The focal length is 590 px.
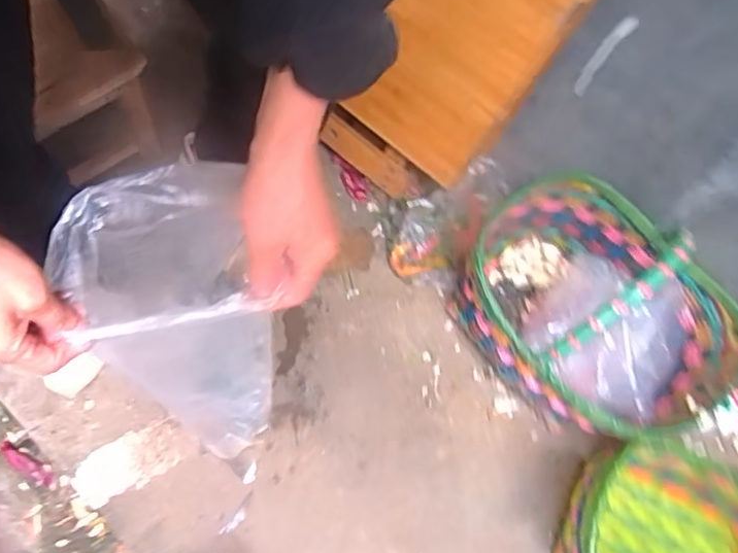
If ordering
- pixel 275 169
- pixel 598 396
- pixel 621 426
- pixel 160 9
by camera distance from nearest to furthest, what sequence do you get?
pixel 275 169 < pixel 621 426 < pixel 598 396 < pixel 160 9

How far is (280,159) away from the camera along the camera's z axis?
37.5 cm

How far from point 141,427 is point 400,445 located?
0.434 meters

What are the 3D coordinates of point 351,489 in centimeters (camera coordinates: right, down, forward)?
(-3.1, 34.5, 94.1)

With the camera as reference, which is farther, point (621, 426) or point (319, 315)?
point (319, 315)

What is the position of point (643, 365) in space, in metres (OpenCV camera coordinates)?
(0.398, 0.136, 0.950)

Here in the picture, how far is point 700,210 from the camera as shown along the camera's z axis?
0.915 metres

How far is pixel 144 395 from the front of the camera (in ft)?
3.112

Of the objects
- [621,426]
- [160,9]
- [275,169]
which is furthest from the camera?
[160,9]

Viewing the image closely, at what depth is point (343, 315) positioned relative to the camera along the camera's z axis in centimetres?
104.6

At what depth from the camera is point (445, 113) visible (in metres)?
0.902

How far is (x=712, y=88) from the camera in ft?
2.592

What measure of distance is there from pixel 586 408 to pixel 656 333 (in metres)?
0.201

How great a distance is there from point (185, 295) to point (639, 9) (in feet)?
2.067

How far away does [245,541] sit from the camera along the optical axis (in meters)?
0.905

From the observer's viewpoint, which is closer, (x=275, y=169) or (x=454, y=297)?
(x=275, y=169)

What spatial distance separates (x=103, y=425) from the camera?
92.6 centimetres

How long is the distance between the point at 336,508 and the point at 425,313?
14.45 inches

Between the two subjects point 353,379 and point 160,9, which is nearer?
point 353,379

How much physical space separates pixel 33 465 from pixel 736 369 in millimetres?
1095

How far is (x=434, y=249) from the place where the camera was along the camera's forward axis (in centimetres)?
105.3

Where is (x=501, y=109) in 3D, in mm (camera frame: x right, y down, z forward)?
(173, -226, 873)

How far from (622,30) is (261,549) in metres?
0.876
